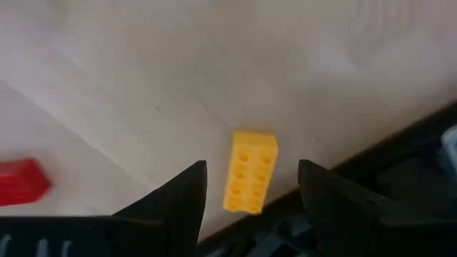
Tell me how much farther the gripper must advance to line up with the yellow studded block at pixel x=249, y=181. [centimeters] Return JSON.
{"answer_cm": 5.3}
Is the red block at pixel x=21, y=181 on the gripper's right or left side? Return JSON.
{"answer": "left"}
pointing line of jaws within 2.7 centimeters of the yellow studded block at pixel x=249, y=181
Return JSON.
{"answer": false}
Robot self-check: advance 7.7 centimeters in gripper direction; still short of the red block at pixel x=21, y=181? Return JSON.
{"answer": false}
